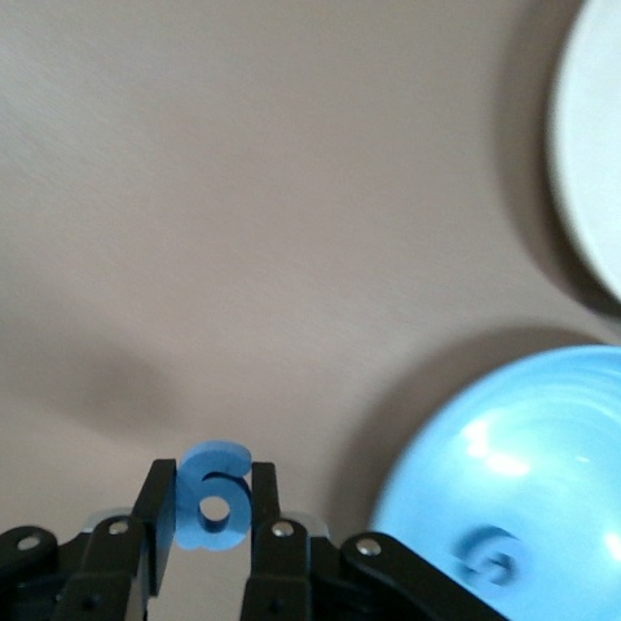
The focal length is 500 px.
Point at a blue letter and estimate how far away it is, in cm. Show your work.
Location: (212, 494)
Endpoints: (212, 550), (214, 441)
Size in the image = sqrt((214 - 212)^2 + (550 - 441)^2) = 109 px
Physical size ≈ 3.3 cm
Distance from the camera = focal length * physical size / size in the image = 500 * 3.3 / 109 = 15.1 cm
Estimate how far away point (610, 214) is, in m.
0.23
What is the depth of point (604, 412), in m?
0.24
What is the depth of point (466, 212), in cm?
22.7
